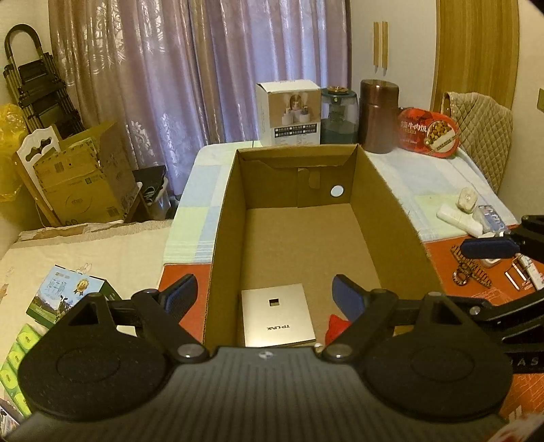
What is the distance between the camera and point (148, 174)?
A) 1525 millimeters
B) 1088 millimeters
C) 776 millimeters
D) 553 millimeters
A
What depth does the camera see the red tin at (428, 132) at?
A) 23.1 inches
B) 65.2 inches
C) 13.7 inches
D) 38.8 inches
A
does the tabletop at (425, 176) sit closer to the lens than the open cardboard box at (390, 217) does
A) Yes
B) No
B
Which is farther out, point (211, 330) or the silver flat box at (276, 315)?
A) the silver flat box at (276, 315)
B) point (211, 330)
A
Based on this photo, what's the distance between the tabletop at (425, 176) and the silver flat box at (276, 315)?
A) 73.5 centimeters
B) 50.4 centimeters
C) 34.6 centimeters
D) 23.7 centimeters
B
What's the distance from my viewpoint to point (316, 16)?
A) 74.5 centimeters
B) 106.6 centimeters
B
